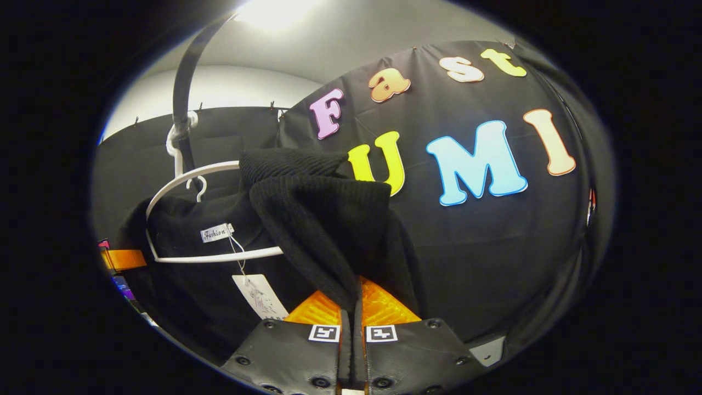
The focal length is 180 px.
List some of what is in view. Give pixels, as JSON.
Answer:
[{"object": "sweater", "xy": [323, 230]}, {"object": "white hanger", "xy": [186, 178]}]

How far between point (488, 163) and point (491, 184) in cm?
8.3

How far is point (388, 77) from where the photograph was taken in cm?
66.8

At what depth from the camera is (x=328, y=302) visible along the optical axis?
94 millimetres

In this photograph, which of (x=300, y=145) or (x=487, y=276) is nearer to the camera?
(x=487, y=276)

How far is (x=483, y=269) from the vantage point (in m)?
0.456

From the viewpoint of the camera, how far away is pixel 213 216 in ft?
0.488

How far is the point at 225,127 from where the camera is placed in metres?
0.967

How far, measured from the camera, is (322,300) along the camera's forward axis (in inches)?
3.74

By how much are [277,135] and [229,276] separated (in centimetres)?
120.7

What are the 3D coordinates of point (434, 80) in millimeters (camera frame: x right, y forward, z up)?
(358, 532, 602)

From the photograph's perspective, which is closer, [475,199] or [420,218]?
[475,199]

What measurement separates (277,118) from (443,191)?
1.238 metres

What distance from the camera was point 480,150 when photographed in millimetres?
468

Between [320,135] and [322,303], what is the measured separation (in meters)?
1.008

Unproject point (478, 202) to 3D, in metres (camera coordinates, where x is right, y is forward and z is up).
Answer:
(0.427, 0.490, -0.002)

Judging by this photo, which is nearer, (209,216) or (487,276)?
(209,216)

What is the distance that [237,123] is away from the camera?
1.007 m
